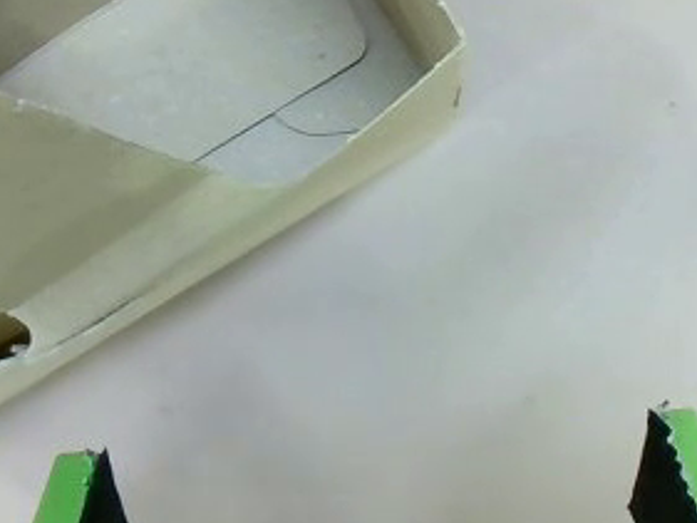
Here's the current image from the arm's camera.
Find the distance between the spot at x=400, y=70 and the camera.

roughly 24.1 cm

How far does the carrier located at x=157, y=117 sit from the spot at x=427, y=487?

roughly 12.7 cm

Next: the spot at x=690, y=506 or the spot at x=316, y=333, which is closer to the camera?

the spot at x=690, y=506

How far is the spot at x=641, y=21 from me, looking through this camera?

roughly 23.4 cm

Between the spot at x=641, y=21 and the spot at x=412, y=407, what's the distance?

roughly 12.3 cm

